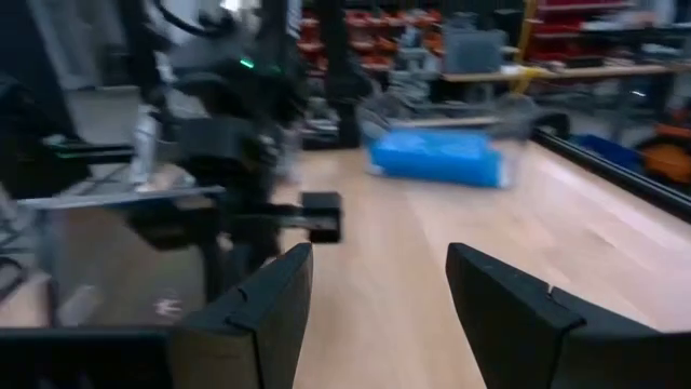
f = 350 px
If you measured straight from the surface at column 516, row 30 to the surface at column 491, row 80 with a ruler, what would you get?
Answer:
Looks like 1875 mm.
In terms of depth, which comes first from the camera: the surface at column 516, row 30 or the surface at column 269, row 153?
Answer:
The nearer one is the surface at column 269, row 153.
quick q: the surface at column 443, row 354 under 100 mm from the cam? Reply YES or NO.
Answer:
NO
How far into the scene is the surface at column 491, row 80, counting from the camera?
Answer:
The surface at column 491, row 80 sits about 2103 mm away.
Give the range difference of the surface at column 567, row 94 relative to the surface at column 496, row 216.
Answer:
I'd say 3214 mm.
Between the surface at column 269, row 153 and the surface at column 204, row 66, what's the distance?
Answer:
82 mm
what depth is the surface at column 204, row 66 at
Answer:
It's about 265 mm away.
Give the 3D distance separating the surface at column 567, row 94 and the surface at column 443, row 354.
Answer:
Roughly 4220 mm in a straight line.
